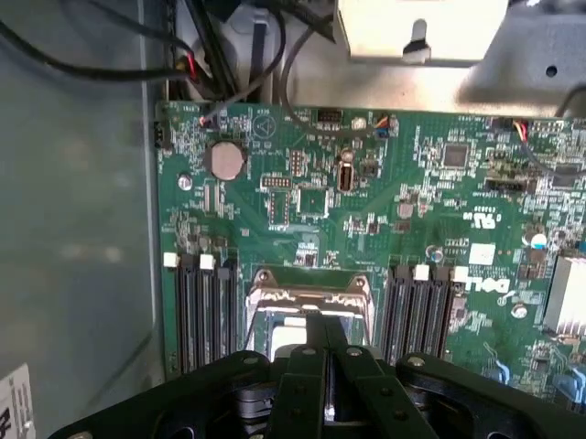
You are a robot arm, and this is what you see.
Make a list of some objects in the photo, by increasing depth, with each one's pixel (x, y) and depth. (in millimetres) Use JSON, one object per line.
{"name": "metal bracket", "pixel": [438, 32], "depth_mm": 103}
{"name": "black cable", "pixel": [83, 72], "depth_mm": 121}
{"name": "black cable", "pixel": [116, 17], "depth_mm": 157}
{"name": "black cable", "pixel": [259, 80], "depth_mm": 167}
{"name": "black cable", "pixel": [525, 148], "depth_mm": 172}
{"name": "green circuit board", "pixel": [248, 186], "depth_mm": 200}
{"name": "black memory slot", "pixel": [450, 295], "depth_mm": 202}
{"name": "black memory slot", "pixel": [399, 292], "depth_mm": 204}
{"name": "black memory slot", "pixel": [418, 304], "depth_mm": 205}
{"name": "metal bracket", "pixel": [266, 293], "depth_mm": 209}
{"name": "black memory slot", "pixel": [180, 286], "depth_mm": 212}
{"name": "black memory slot", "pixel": [214, 292], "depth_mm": 213}
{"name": "black memory slot", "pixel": [231, 290], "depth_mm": 213}
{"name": "black memory slot", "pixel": [200, 341], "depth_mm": 220}

